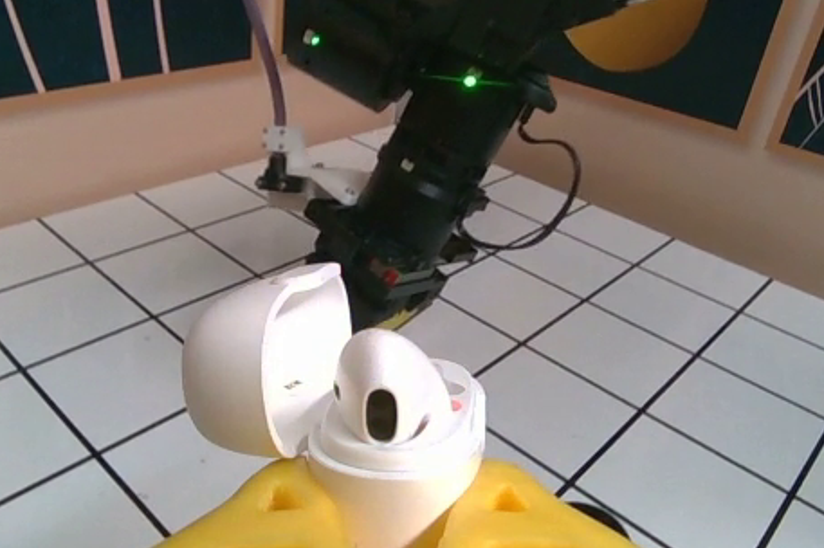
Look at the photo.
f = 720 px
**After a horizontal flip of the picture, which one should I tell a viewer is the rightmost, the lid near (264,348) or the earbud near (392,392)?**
the lid

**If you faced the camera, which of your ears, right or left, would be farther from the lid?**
left

